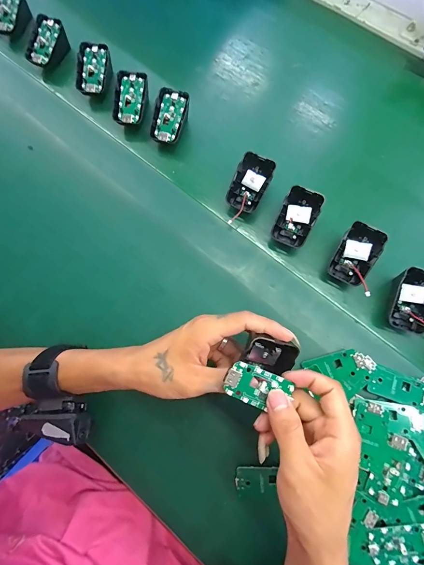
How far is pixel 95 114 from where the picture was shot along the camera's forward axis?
45.4 cm

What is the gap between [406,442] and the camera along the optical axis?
11.42 inches

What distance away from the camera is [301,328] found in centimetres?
34.0

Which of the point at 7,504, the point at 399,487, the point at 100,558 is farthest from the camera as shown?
the point at 7,504

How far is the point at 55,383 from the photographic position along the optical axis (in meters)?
0.279

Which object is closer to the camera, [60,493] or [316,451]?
[316,451]

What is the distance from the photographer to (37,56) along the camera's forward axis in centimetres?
44.8

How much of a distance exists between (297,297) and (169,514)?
27.9cm

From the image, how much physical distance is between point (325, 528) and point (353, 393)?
0.140 m

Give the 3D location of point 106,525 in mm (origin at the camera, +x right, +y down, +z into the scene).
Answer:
(-121, 281, 343)

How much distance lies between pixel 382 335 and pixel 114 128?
1.506 ft

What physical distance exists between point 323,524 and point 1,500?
0.386m

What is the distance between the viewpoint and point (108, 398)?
0.331m

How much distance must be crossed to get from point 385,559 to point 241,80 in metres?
0.608

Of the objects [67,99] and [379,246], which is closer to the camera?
[379,246]

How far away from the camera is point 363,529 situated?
0.929ft

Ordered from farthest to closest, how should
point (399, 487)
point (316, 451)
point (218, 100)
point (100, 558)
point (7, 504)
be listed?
point (218, 100) > point (7, 504) > point (100, 558) > point (399, 487) > point (316, 451)

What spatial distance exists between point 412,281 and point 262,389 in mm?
220

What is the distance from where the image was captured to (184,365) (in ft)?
0.842

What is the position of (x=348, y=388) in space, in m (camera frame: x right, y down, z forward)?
(0.146, 0.114, 0.318)

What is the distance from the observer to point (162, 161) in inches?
16.62

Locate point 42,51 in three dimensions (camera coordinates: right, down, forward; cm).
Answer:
(-25.6, -34.8, 44.8)

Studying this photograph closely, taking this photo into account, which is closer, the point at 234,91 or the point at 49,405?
the point at 49,405
